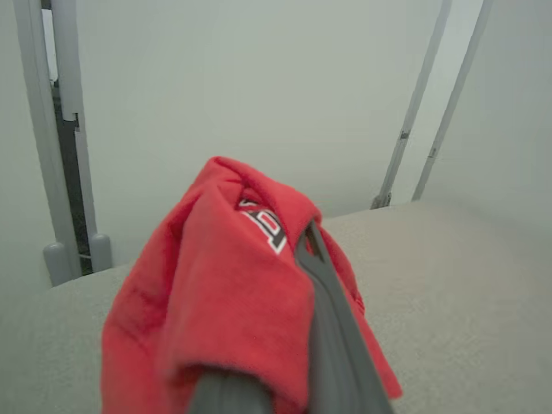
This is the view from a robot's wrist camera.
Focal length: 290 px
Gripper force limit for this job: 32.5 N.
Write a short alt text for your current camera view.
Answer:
Gripper holding bunched fabric near pale panels
What's the distance from my viewpoint to the surface at (443, 122), in millimeters? Digits only.
Answer:
972
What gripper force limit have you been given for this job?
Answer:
My gripper force limit for this job is 32.5 N.
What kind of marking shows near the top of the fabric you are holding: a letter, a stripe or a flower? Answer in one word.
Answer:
Letter
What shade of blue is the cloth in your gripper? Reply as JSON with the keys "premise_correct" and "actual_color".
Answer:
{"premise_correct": false, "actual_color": "red"}
